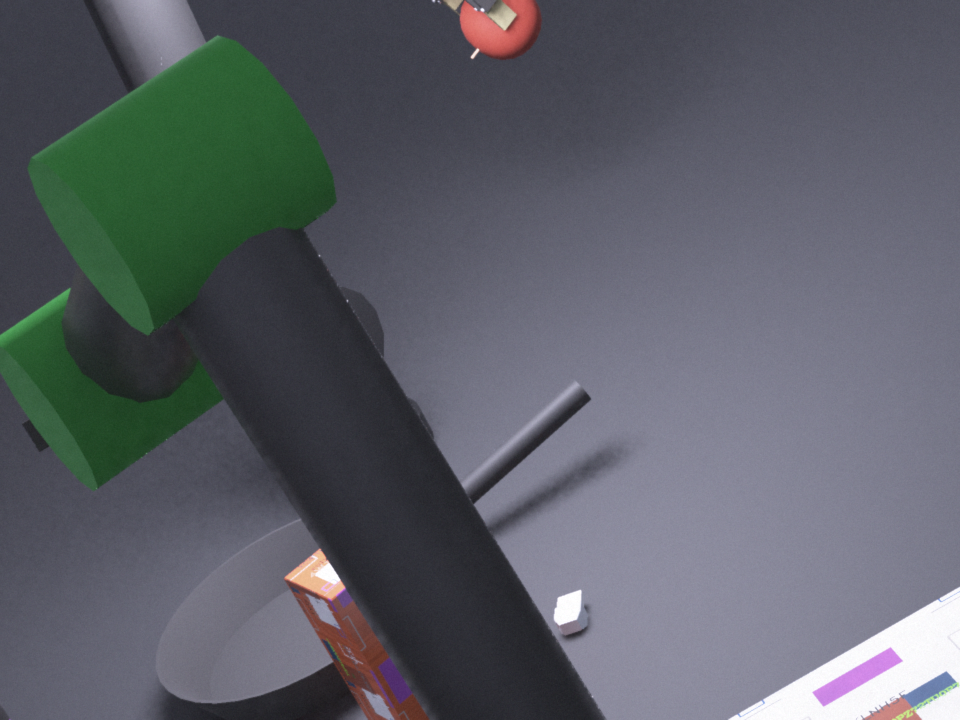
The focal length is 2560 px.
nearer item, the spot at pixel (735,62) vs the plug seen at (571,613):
plug seen at (571,613)
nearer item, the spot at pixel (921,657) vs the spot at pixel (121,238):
spot at pixel (121,238)
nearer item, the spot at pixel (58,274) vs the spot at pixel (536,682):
spot at pixel (536,682)
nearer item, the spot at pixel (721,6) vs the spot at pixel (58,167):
spot at pixel (58,167)
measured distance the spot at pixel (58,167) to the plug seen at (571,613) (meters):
0.83
